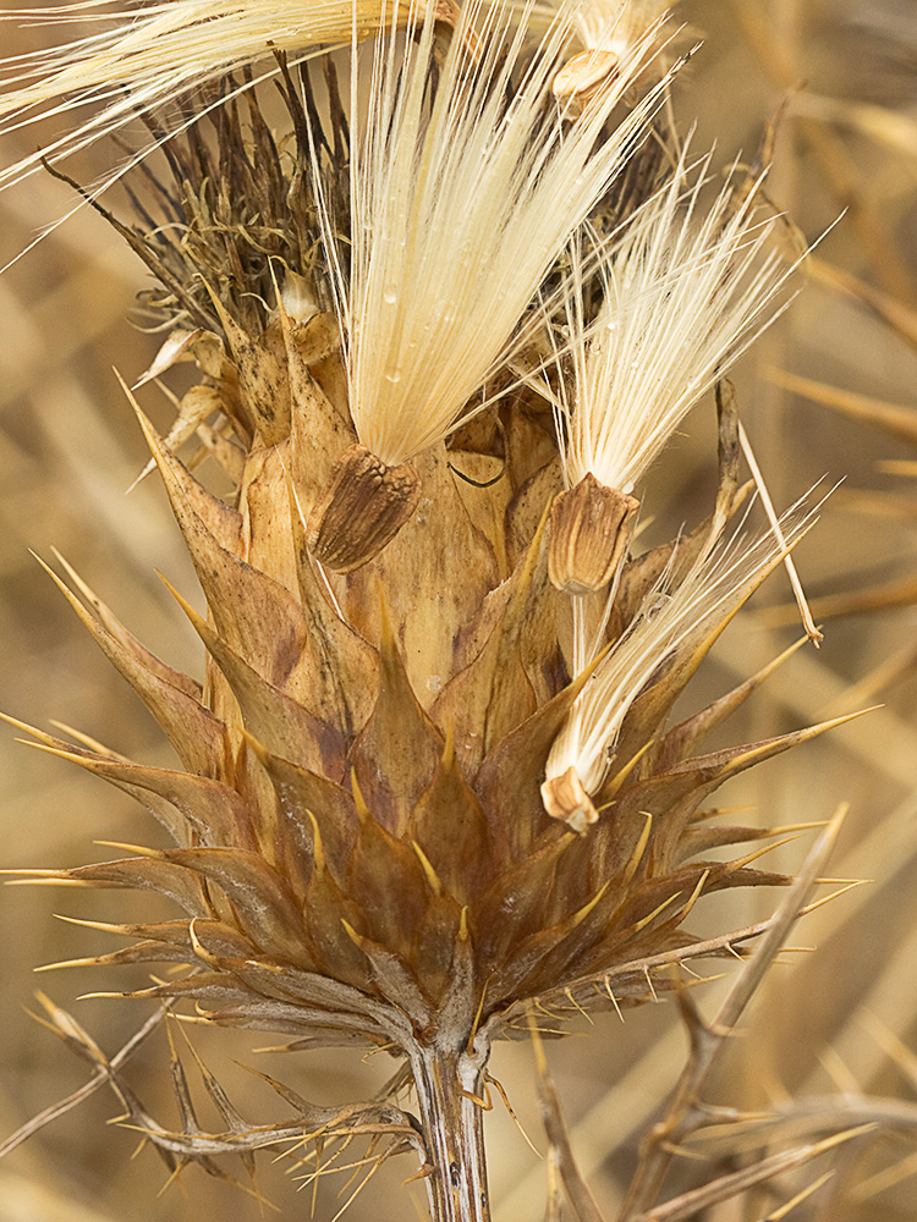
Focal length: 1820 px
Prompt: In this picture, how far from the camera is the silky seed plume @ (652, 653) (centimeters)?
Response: Roughly 10.9 cm from the viewpoint.

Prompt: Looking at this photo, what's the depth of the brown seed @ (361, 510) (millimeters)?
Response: About 104 mm from the camera.

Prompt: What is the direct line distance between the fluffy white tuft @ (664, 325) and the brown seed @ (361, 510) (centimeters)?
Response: About 2.3 cm.

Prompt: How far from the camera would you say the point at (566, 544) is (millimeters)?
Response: The point at (566, 544) sits about 104 mm away.

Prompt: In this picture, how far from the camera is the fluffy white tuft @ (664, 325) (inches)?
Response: Roughly 4.4 in.

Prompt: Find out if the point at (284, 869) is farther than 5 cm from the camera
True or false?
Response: True

